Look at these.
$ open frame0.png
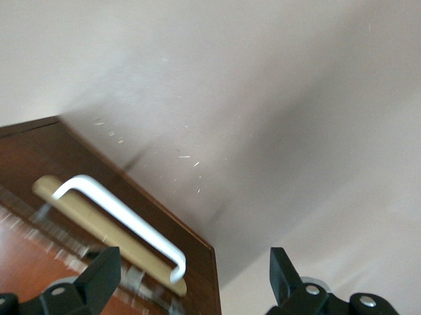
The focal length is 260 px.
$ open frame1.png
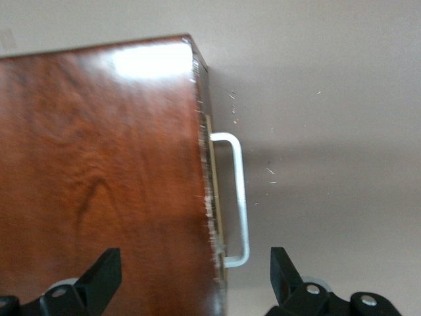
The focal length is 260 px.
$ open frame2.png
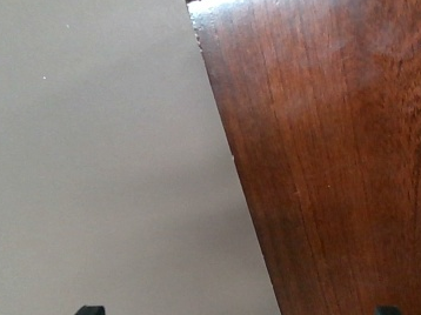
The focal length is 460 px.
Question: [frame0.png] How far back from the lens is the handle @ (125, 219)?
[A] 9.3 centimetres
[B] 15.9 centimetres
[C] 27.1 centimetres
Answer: [C] 27.1 centimetres

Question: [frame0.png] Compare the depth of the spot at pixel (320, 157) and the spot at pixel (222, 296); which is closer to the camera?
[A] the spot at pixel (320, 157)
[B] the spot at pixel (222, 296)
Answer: [A] the spot at pixel (320, 157)

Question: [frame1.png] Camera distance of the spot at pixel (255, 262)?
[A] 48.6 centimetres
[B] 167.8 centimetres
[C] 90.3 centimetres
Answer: [A] 48.6 centimetres

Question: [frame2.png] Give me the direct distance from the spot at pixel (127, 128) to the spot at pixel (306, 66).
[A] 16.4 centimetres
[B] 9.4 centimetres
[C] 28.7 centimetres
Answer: [C] 28.7 centimetres

